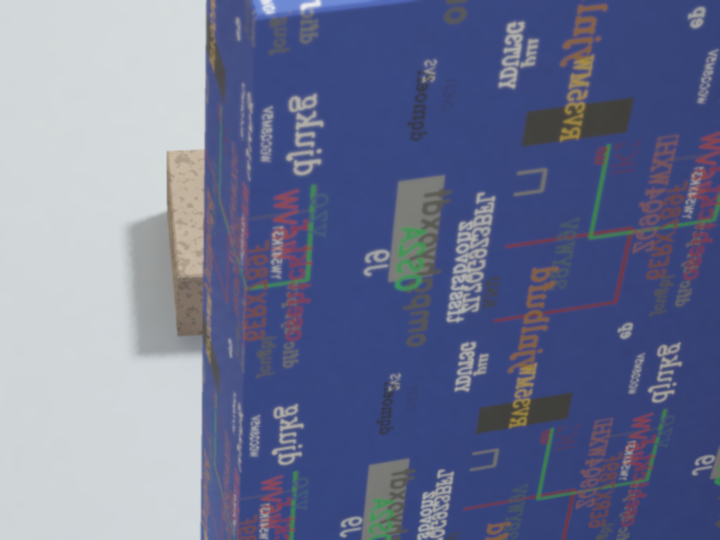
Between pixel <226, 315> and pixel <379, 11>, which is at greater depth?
pixel <226, 315>

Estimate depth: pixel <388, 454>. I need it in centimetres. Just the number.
59.5

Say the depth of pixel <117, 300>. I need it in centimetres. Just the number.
79.8

